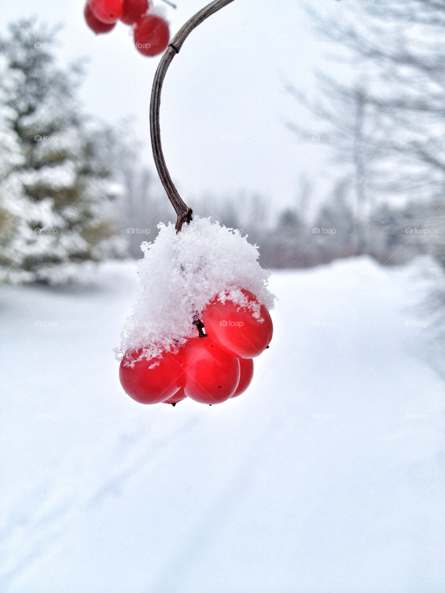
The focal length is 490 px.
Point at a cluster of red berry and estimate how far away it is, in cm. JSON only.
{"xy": [203, 357], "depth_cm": 6.8}
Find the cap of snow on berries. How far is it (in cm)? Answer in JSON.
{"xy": [191, 283], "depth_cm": 6.5}
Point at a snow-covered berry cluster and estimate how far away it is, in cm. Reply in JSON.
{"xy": [196, 316], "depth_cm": 6.8}
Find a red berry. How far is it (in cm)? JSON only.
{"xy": [238, 326], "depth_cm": 6.2}
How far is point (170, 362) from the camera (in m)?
0.069
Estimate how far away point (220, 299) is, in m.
0.064
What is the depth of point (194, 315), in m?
0.068
